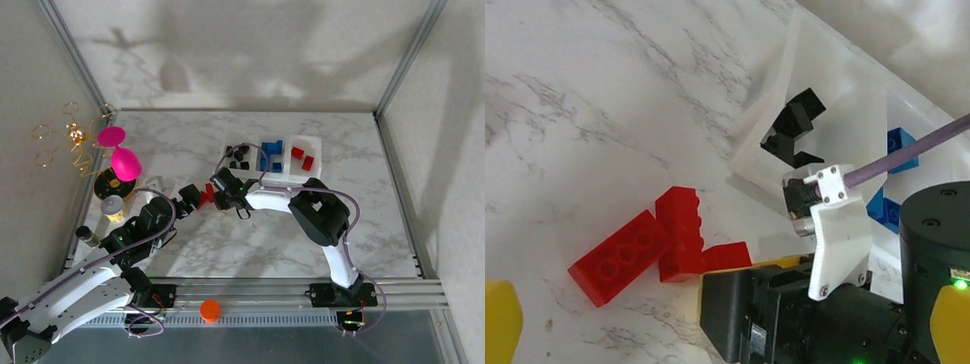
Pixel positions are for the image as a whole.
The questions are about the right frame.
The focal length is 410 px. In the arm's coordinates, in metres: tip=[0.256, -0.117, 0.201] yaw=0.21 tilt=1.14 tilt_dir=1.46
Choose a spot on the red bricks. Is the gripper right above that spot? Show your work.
Red bricks: at (623, 257)
Where the gripper would land: (537, 362)
Gap right in the picture ≈ 0.036 m
Gap up in the picture ≈ 0.065 m
Picture right, in the arm's axes = (cos(yaw), sin(yaw)) = (cos(0.21), sin(0.21)) = (0.978, 0.208)
Picture up, in the arm's axes = (-sin(yaw), cos(yaw)) = (-0.208, 0.978)
Move = gap right · picture right + gap up · picture up = 0.036 · (0.978, 0.208) + 0.065 · (-0.208, 0.978) = (0.022, 0.071) m
Goal = tip + move = (0.256, -0.117) + (0.022, 0.071) = (0.278, -0.046) m
Distance to move = √(0.022² + 0.071²) = 0.074 m
Lined up (within 0.02 m)? 0.074 ≥ 0.02, so no
